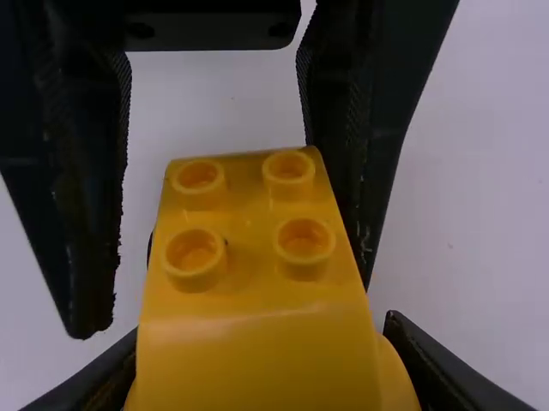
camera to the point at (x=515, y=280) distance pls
11.0 centimetres
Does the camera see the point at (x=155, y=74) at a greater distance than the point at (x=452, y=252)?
Yes
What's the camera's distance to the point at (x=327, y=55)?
9.0 centimetres
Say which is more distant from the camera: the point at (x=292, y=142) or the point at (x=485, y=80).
The point at (x=485, y=80)
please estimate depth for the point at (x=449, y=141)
15.8 centimetres
